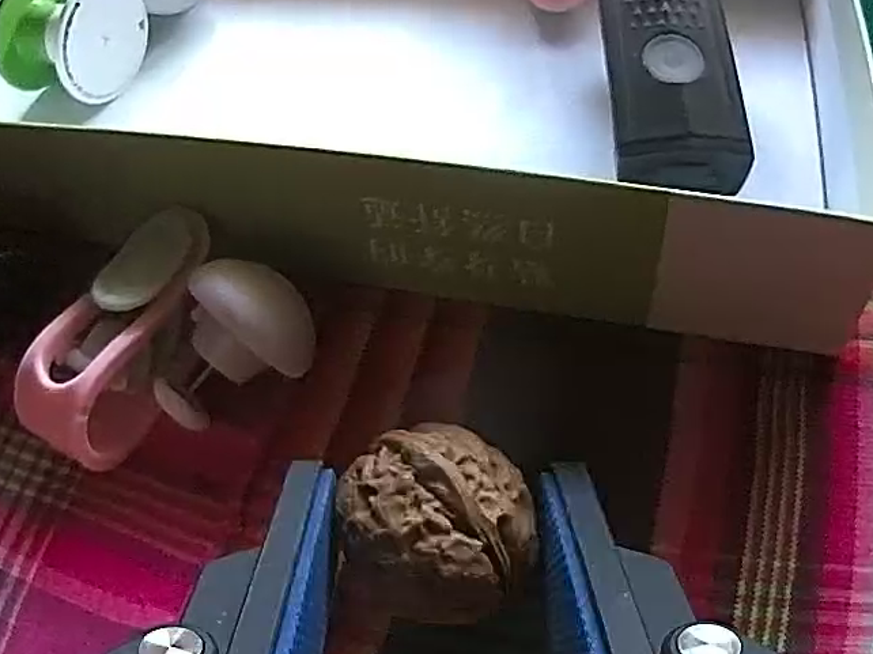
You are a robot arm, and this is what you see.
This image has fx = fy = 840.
Operator: How wide is the walnut @ [437, 515] where the fingers would close on it? No need to be exact.
Robot: Roughly 3 centimetres
Operator: What depth does the camera see the box @ [369, 110] at? No need to be exact.
Robot: Roughly 20 centimetres
Operator: What's the distance from my viewpoint to the walnut @ [437, 515]? No need to be exact.
Robot: Roughly 11 centimetres
